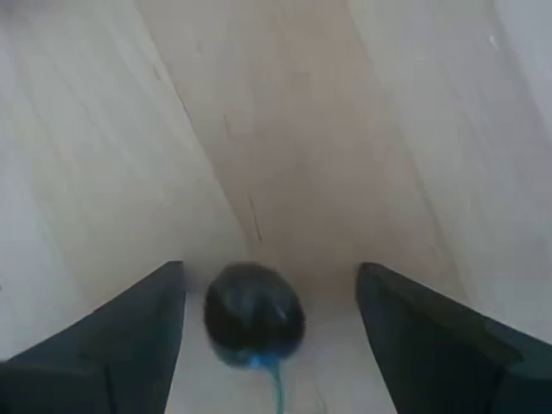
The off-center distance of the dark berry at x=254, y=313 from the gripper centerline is 0.6 centimetres left.
